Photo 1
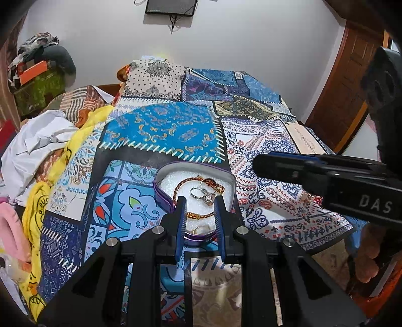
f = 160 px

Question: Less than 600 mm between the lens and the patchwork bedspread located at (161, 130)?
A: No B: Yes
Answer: B

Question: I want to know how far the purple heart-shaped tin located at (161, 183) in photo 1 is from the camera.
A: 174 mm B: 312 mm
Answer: A

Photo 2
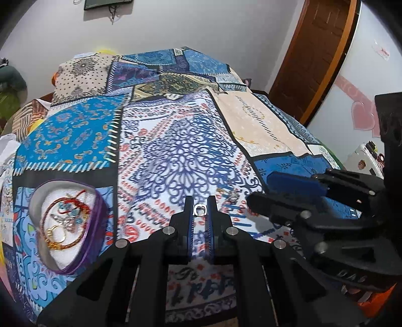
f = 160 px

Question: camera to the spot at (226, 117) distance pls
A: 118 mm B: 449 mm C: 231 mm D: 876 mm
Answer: C

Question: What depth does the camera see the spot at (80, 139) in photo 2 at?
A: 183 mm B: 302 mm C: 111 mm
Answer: A

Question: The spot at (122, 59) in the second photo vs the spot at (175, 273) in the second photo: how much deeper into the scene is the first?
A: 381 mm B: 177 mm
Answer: A

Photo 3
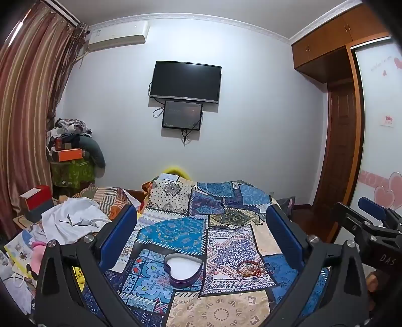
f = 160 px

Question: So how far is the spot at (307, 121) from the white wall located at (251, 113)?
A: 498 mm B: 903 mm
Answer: B

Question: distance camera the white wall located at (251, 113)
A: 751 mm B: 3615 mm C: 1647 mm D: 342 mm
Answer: C

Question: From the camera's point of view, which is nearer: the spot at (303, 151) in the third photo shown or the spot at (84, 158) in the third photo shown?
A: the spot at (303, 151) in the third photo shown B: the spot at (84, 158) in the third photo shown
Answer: B

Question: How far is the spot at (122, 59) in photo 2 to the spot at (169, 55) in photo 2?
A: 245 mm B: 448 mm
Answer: A

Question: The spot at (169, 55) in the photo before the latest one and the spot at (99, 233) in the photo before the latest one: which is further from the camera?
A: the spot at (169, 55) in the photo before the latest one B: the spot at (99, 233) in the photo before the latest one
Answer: A

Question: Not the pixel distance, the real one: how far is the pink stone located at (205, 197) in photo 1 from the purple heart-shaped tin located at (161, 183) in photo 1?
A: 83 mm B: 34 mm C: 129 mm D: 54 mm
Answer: D

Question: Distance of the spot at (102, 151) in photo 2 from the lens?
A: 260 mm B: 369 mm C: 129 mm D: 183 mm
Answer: D

